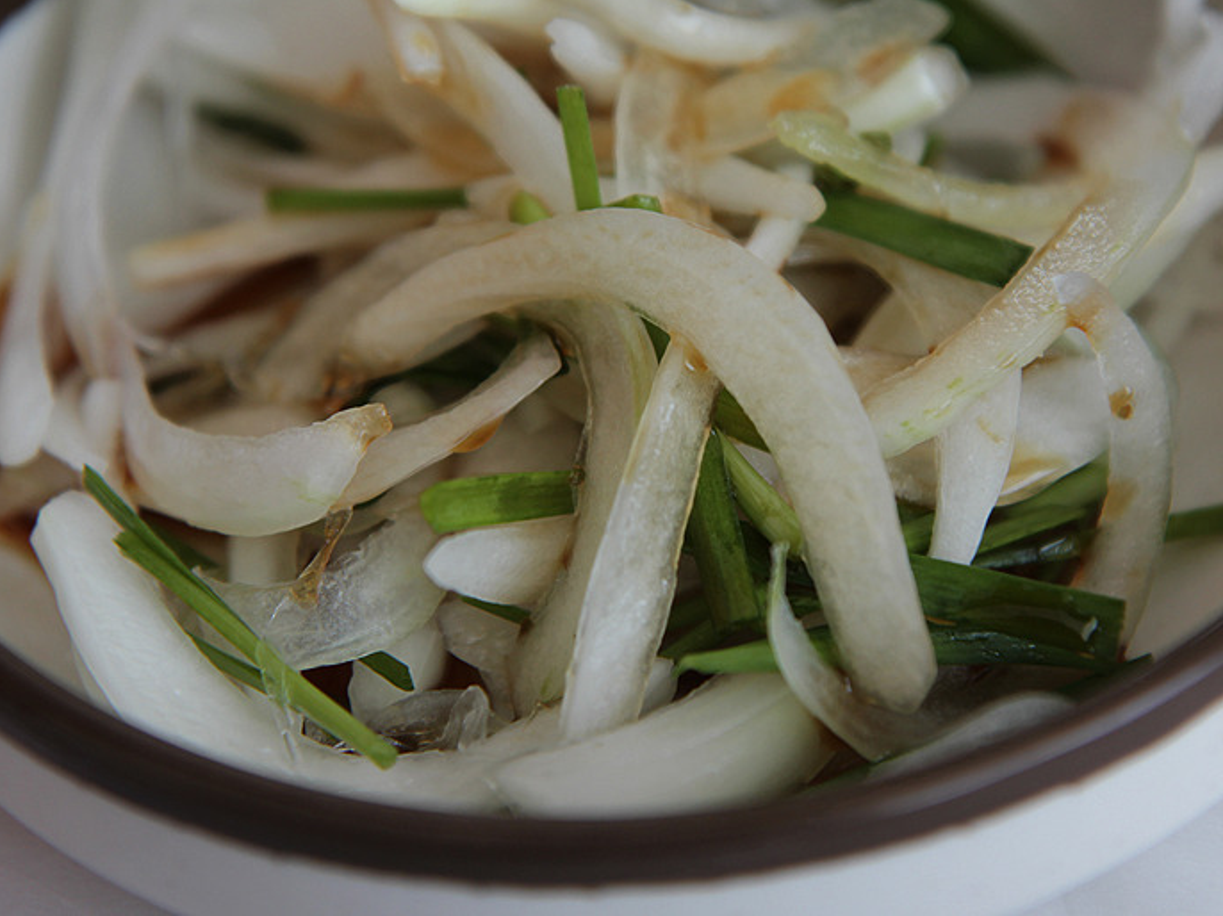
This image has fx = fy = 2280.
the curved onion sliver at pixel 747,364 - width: 0.8 cm
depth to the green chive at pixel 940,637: 16.3 cm
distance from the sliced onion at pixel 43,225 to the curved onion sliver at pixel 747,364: 7.1 cm
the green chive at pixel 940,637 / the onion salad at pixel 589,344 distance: 3.4 cm
